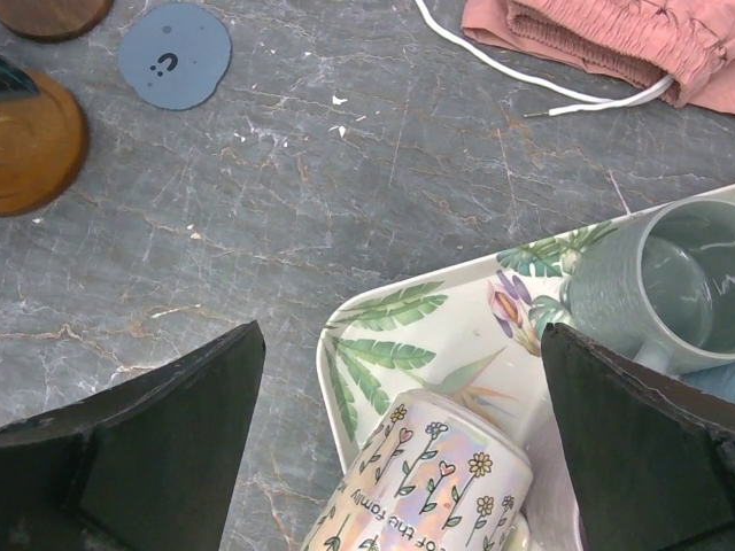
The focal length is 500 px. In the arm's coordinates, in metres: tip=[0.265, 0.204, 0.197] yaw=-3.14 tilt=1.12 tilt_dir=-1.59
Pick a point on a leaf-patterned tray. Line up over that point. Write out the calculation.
Leaf-patterned tray: pixel (404, 333)
Going straight down, the gripper lands at: (391, 366)
Offset right in the image: about 0.009 m
Offset up in the image: about 0.022 m
Image right, in the arm's axes = (cos(yaw), sin(yaw)) = (cos(-3.14), sin(-3.14)) = (-1.000, -0.002)
Image up, in the arm's axes = (-sin(yaw), cos(yaw)) = (0.002, -1.000)
Move = offset right * image right + offset up * image up = 0.009 * (-1.000, -0.002) + 0.022 * (0.002, -1.000) = (-0.009, -0.022) m
Goal = tip + move = (0.265, 0.204) + (-0.009, -0.022) = (0.256, 0.182) m
Distance to move = sqrt((-0.009)^2 + (-0.022)^2) = 0.024 m
Lined up already (within 0.02 m)? 0.024 >= 0.02, so no
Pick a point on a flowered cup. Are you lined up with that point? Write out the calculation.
Flowered cup: pixel (427, 482)
Going straight down, the gripper lands at: (391, 366)
Offset right in the image: about 0.016 m
Offset up in the image: about -0.058 m
Image right, in the arm's axes = (cos(yaw), sin(yaw)) = (cos(-3.14), sin(-3.14)) = (-1.000, -0.002)
Image up, in the arm's axes = (-sin(yaw), cos(yaw)) = (0.002, -1.000)
Move = offset right * image right + offset up * image up = 0.016 * (-1.000, -0.002) + (-0.058) * (0.002, -1.000) = (-0.016, 0.058) m
Goal = tip + move = (0.265, 0.204) + (-0.016, 0.058) = (0.249, 0.262) m
Distance to move = sqrt((-0.016)^2 + 0.058^2) = 0.060 m
Lined up (within 0.02 m)? 0.060 >= 0.02, so no
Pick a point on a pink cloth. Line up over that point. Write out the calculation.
Pink cloth: pixel (703, 46)
Going straight down, the gripper lands at: (391, 366)
Offset right in the image: about 0.211 m
Offset up in the image: about 0.215 m
Image right, in the arm's axes = (cos(yaw), sin(yaw)) = (cos(-3.14), sin(-3.14)) = (-1.000, -0.002)
Image up, in the arm's axes = (-sin(yaw), cos(yaw)) = (0.002, -1.000)
Move = offset right * image right + offset up * image up = 0.211 * (-1.000, -0.002) + 0.215 * (0.002, -1.000) = (-0.211, -0.215) m
Goal = tip + move = (0.265, 0.204) + (-0.211, -0.215) = (0.054, -0.011) m
Distance to move = sqrt((-0.211)^2 + (-0.215)^2) = 0.301 m
Lined up already (within 0.02 m)? 0.301 >= 0.02, so no
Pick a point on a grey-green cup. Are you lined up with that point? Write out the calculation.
Grey-green cup: pixel (686, 281)
Going straight down, the gripper lands at: (391, 366)
Offset right in the image: about 0.198 m
Offset up in the image: about 0.056 m
Image right, in the arm's axes = (cos(yaw), sin(yaw)) = (cos(-3.14), sin(-3.14)) = (-1.000, -0.002)
Image up, in the arm's axes = (-sin(yaw), cos(yaw)) = (0.002, -1.000)
Move = offset right * image right + offset up * image up = 0.198 * (-1.000, -0.002) + 0.056 * (0.002, -1.000) = (-0.198, -0.056) m
Goal = tip + move = (0.265, 0.204) + (-0.198, -0.056) = (0.067, 0.148) m
Distance to move = sqrt((-0.198)^2 + (-0.056)^2) = 0.206 m
Lined up (within 0.02 m)? 0.206 >= 0.02, so no
